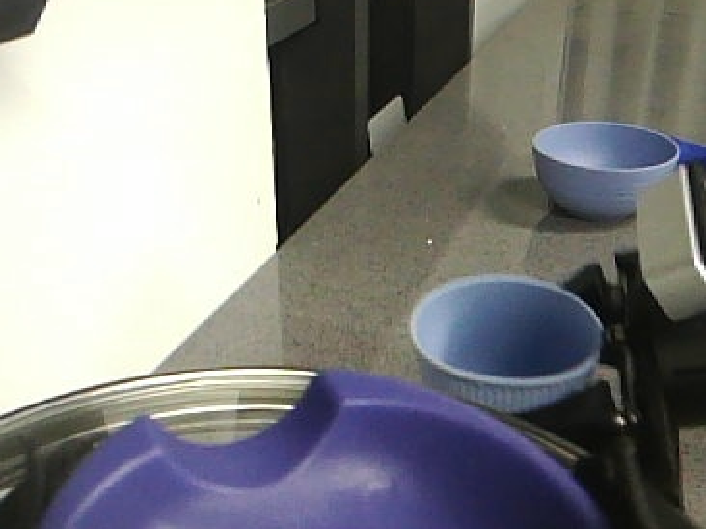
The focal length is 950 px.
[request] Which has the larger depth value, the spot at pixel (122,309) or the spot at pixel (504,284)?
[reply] The spot at pixel (122,309)
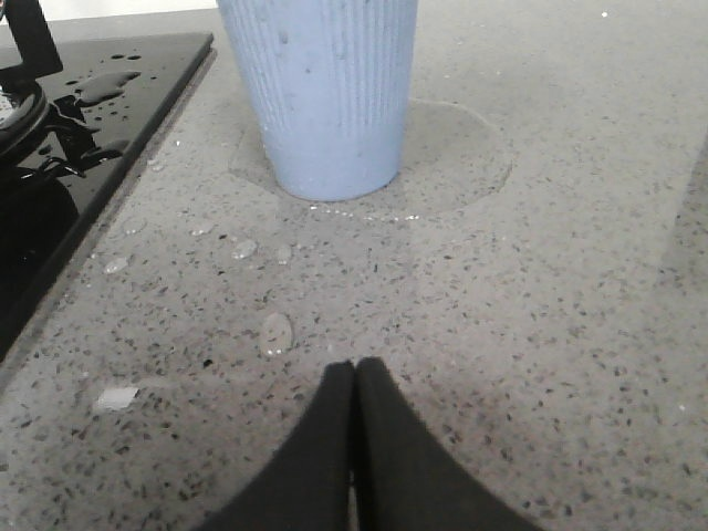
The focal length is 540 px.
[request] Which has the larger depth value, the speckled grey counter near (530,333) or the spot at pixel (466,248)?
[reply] The spot at pixel (466,248)
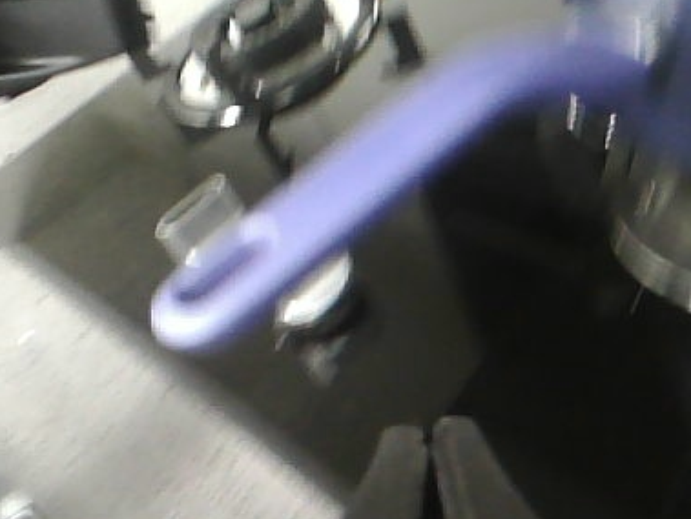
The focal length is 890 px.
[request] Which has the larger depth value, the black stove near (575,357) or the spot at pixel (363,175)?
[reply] The black stove near (575,357)
